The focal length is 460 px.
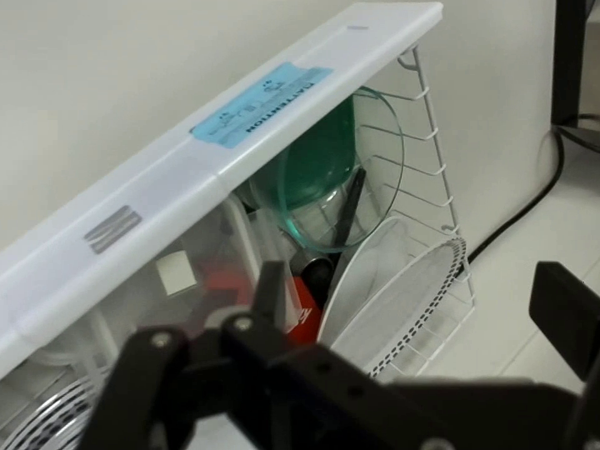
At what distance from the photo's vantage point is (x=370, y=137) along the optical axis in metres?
0.501

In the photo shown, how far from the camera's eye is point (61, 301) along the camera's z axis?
236 millimetres

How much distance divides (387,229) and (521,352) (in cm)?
29.4

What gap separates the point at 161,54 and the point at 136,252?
0.572 ft

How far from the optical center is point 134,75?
34.5 centimetres

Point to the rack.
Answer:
[440,167]

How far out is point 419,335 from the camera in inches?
26.26

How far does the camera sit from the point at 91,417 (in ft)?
0.283

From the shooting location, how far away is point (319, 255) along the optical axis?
49.0 cm

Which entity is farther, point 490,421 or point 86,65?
point 86,65

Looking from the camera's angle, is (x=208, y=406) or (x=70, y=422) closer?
(x=208, y=406)

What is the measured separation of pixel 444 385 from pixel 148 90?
0.327 metres

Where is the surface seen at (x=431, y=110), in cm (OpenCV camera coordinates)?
(12.2, -10.6, 42.1)

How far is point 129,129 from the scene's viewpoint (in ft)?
1.166

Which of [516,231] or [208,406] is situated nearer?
[208,406]

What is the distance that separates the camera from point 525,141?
70.8 centimetres

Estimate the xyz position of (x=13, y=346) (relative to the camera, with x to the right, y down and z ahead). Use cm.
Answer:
(-13.7, 5.8, 22.6)

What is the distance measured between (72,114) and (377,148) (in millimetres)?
309
